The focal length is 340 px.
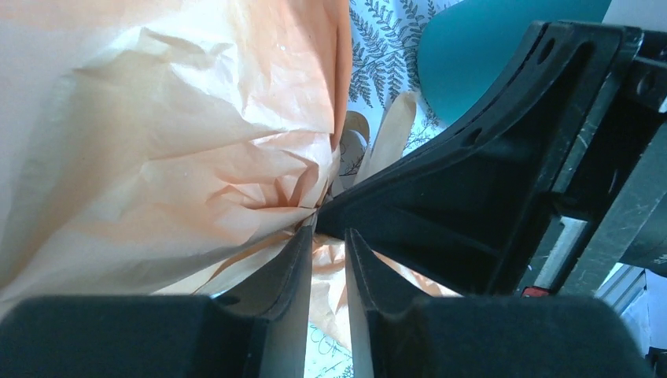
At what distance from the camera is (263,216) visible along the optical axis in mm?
131

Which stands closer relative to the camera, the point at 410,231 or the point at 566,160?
the point at 566,160

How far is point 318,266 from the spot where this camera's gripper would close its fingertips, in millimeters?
22

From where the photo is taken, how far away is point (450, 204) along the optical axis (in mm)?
132

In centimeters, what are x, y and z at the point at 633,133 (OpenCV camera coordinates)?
(8.1, -1.6, 9.1)

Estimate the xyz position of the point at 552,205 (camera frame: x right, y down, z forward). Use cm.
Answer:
(6.7, 0.4, 10.4)

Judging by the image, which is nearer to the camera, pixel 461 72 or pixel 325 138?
pixel 325 138

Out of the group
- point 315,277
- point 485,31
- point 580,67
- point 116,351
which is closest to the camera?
point 116,351

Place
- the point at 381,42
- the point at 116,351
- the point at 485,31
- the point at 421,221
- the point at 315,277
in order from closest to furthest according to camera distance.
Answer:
the point at 116,351
the point at 421,221
the point at 315,277
the point at 485,31
the point at 381,42

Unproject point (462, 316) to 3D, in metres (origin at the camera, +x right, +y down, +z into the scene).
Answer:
(0.012, 0.012, 0.032)

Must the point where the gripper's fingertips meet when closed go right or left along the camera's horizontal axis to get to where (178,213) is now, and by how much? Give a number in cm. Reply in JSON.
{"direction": "left", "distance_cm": 5.0}

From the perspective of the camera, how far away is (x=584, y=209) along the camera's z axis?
0.102m

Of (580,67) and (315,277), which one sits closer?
(580,67)

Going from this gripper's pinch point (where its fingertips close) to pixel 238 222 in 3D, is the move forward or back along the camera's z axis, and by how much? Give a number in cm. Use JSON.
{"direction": "back", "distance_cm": 2.5}

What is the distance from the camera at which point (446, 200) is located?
0.132 metres

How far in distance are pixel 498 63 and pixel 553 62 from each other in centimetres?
13.9

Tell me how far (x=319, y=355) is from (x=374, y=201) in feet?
0.417

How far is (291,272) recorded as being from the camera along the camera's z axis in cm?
9.4

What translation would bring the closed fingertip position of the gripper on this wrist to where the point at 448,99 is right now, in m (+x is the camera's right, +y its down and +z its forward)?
(0.088, -0.089, 0.105)

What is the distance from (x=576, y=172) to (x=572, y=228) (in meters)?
0.018

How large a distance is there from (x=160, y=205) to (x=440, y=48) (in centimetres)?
22.1

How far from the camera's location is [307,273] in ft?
0.412

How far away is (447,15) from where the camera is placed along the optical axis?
252 mm

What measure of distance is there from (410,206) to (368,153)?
0.108 metres

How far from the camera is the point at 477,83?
23.2 cm

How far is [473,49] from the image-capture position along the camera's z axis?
226 millimetres

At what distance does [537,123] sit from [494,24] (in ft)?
0.463
